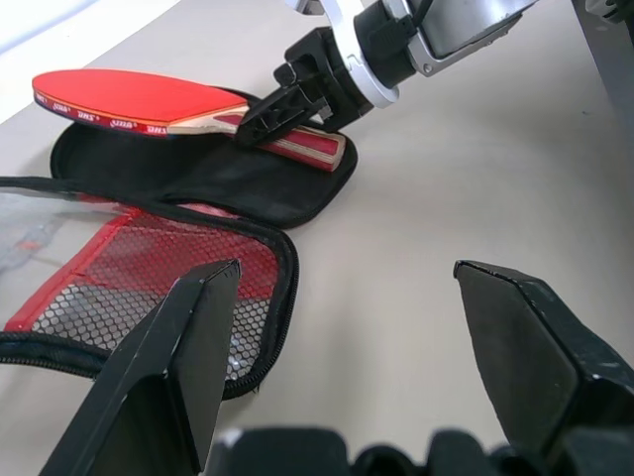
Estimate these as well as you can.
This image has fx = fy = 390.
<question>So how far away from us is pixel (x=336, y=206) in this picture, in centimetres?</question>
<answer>It's 26.2 cm away.</answer>
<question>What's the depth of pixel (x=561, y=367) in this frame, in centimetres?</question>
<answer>It's about 6.2 cm away.</answer>
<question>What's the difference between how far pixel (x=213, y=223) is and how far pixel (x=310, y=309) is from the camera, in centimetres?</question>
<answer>The gap is 3.8 cm.</answer>
